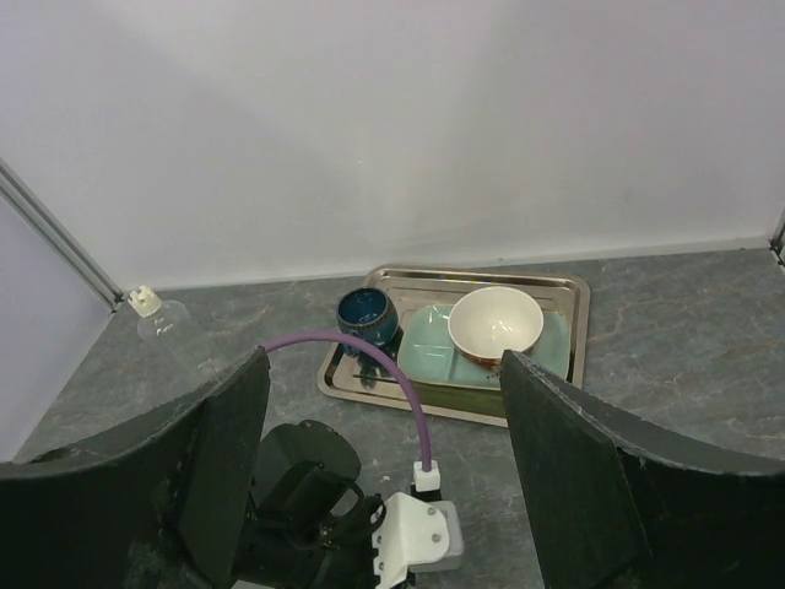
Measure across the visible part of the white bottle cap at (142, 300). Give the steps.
True size ≈ 4.0 cm
Edges: (133, 291), (155, 312)
Apparent size = √((155 − 133)² + (312 − 291)²) = 30 px
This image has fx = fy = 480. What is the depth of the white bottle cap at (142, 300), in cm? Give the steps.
Depth = focal length × true size / apparent size = 480 × 4.0 / 30 = 64.0 cm
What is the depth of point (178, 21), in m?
0.59
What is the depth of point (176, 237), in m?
0.87
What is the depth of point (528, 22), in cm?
54.3
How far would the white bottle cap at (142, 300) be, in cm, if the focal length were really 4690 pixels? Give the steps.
Depth = focal length × true size / apparent size = 4690 × 4.0 / 30 = 625.3 cm
